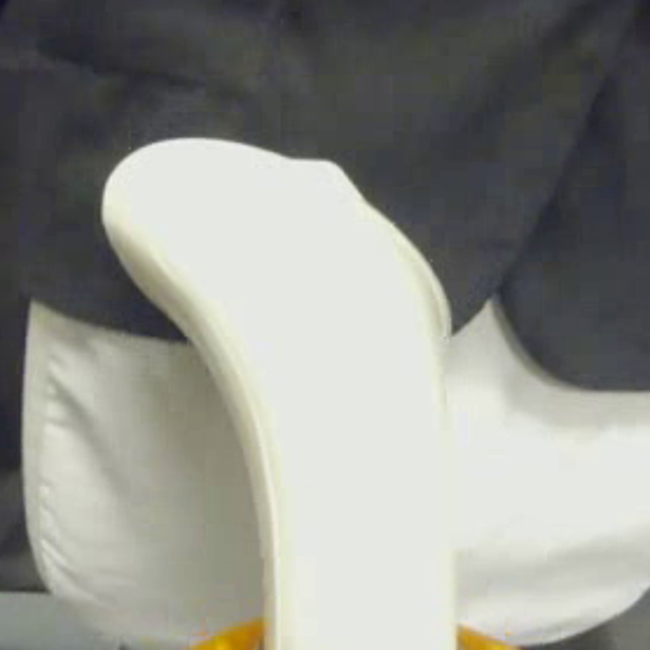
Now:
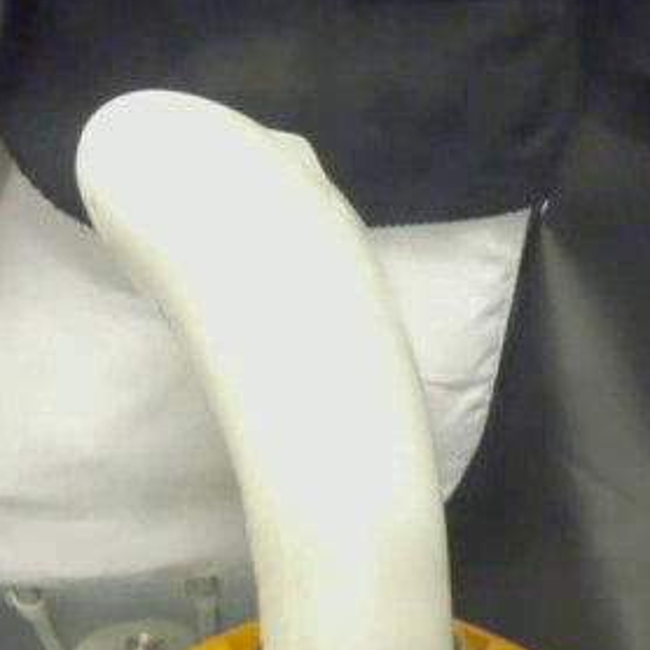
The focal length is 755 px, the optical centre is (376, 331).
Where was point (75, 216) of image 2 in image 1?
[527, 350]
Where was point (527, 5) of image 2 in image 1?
out of view
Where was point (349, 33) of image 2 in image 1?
out of view
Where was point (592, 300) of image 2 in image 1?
out of view
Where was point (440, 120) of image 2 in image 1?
out of view
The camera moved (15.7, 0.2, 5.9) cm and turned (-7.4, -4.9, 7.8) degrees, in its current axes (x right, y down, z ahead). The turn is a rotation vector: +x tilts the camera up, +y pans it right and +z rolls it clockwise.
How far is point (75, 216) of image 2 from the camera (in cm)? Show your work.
Match in image 1: (527, 350)
Lens distortion: too large to triangulate
Depth by eye: about 19.6 cm
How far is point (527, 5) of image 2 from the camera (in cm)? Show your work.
Match in image 1: out of view, so can't triangulate
Depth by eye: about 20.1 cm
